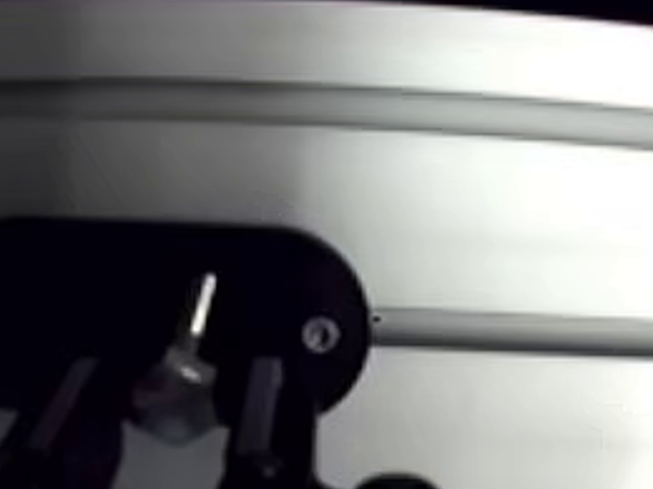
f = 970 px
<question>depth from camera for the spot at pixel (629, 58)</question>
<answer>211 millimeters from the camera.</answer>
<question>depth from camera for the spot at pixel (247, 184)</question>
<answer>217 millimeters from the camera.</answer>
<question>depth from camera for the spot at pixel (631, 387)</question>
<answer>223 millimeters from the camera.</answer>
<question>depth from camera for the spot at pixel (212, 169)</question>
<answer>217 millimeters from the camera.</answer>
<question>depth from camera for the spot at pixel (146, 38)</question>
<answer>214 millimeters from the camera.</answer>
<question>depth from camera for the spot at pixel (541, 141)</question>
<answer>215 millimeters from the camera.</answer>
